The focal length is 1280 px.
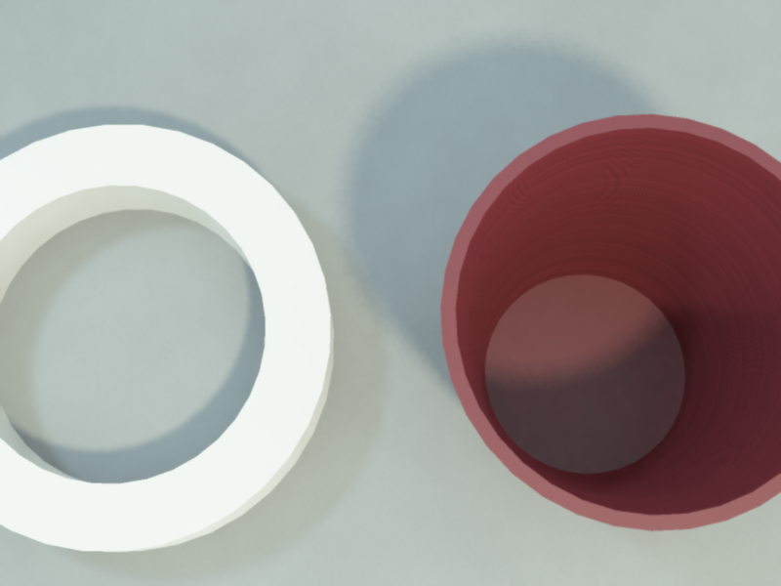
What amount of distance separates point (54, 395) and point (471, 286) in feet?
0.421

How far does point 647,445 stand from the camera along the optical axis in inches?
13.27

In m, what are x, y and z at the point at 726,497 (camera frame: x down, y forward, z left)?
(0.040, 0.254, -0.067)

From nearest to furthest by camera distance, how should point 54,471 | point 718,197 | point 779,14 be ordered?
point 718,197, point 54,471, point 779,14

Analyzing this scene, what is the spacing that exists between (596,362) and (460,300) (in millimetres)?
89

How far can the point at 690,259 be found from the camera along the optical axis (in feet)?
1.025

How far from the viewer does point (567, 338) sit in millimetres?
342

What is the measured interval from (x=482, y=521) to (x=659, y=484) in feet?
0.196

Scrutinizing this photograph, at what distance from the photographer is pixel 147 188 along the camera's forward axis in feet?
1.080

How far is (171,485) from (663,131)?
14.5 centimetres

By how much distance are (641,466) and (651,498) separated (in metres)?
0.051

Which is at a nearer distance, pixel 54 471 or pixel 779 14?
pixel 54 471

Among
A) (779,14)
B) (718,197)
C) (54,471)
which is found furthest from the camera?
(779,14)

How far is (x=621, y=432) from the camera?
13.30 inches

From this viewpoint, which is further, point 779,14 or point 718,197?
point 779,14

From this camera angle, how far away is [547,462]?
336mm

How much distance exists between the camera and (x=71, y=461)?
339 mm

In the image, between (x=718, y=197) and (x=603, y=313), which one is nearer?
(x=718, y=197)

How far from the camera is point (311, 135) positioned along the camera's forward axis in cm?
35.7

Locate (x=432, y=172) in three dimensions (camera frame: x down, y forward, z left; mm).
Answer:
(-33, 355, -12)

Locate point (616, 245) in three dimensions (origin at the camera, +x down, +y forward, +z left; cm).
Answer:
(-1.2, 32.4, -5.7)

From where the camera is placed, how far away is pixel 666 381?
0.340 meters

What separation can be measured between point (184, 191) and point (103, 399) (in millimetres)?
61
